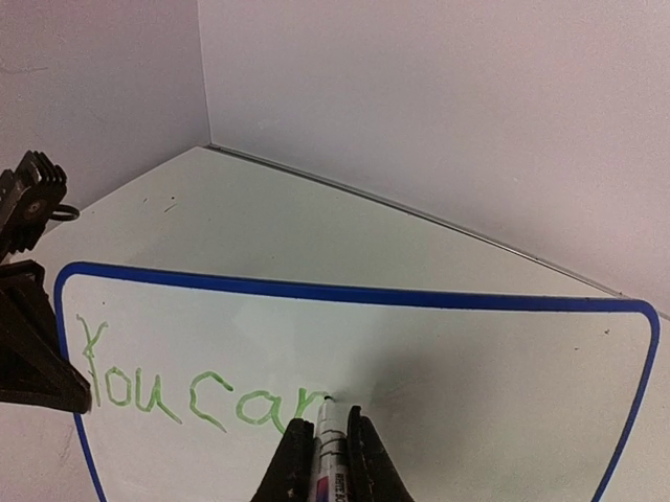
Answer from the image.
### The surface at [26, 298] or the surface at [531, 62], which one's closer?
The surface at [26, 298]

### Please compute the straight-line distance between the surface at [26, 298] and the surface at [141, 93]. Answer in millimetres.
Approximately 529 mm

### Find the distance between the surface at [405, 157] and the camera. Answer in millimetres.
Approximately 524 mm

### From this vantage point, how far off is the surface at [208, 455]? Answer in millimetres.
Approximately 145 mm

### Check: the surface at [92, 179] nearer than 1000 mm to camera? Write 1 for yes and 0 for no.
1

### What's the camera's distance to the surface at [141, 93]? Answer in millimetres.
Approximately 553 mm

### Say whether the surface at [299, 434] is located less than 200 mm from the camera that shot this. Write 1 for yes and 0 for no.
1

